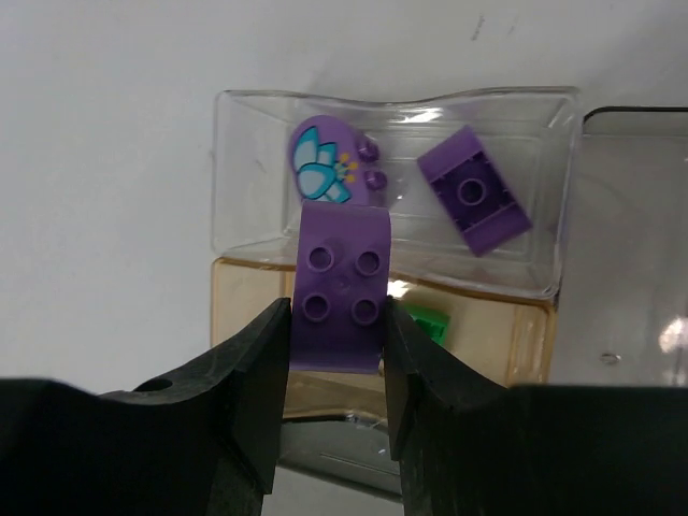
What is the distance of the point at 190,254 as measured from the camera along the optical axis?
29.6cm

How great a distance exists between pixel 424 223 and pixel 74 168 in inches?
10.77

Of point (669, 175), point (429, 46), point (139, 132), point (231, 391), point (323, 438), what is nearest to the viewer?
point (231, 391)

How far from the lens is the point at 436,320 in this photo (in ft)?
0.732

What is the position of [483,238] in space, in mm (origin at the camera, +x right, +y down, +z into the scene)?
(64, -8, 208)

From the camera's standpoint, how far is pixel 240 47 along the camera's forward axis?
266 millimetres

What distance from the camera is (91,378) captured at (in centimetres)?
34.3

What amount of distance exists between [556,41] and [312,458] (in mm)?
286

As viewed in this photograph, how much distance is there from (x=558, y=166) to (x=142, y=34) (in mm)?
283

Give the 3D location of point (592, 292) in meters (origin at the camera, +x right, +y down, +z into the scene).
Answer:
(0.124, 0.020, 0.217)

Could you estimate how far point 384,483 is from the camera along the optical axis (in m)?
0.268

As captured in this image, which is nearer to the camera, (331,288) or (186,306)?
(331,288)

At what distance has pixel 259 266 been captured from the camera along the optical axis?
20.5cm

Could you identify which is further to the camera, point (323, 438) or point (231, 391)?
point (323, 438)

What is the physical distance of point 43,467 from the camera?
0.035 meters

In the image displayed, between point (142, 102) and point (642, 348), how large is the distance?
345 millimetres

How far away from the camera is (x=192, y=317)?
30.2cm

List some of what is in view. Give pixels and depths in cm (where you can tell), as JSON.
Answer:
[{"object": "purple brick", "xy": [342, 282], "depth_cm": 13.9}, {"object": "green brick", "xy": [427, 320]}, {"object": "small purple block", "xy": [473, 191], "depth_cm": 20.8}]
